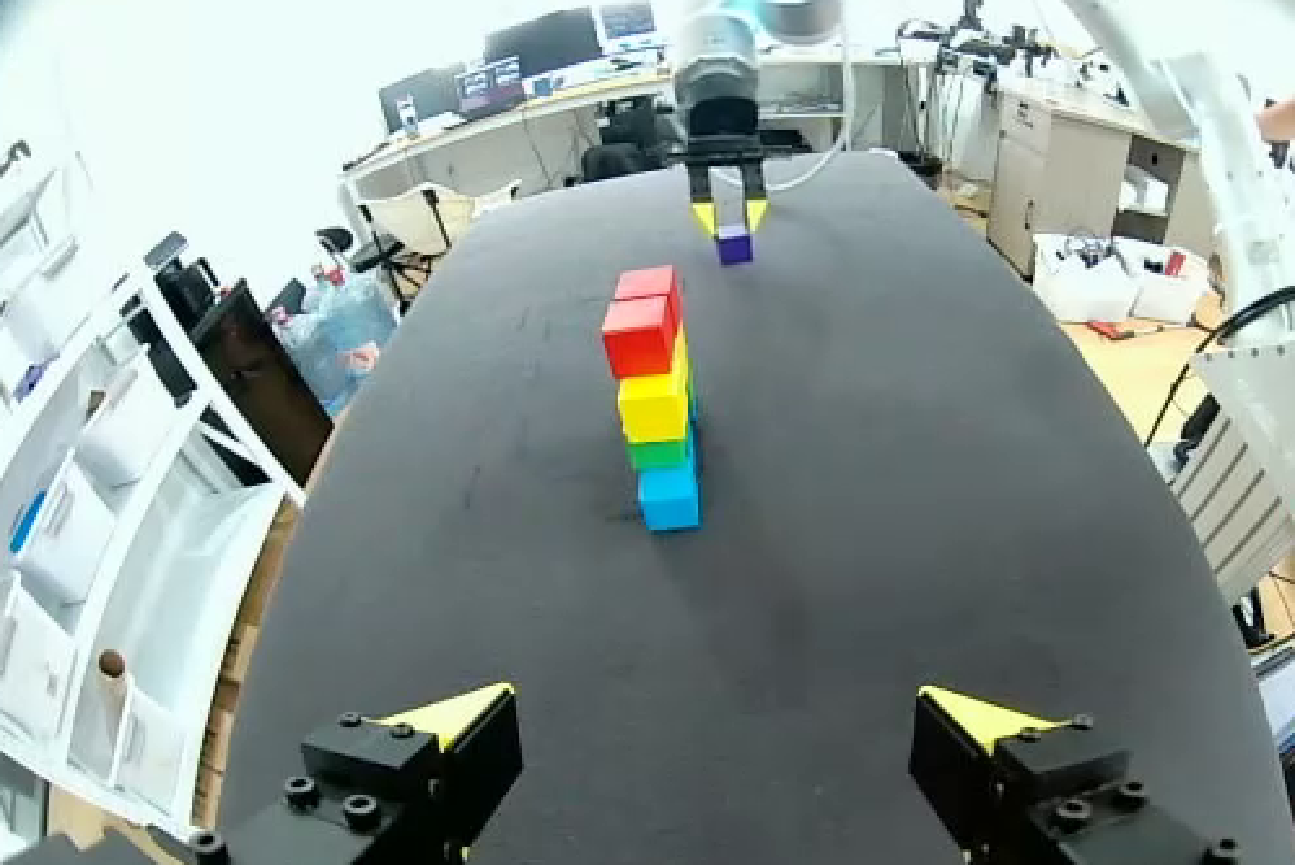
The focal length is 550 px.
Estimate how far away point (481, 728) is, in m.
0.091
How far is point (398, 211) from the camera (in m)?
1.573
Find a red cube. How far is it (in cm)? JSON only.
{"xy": [639, 328], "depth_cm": 25.1}
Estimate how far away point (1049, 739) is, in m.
0.074
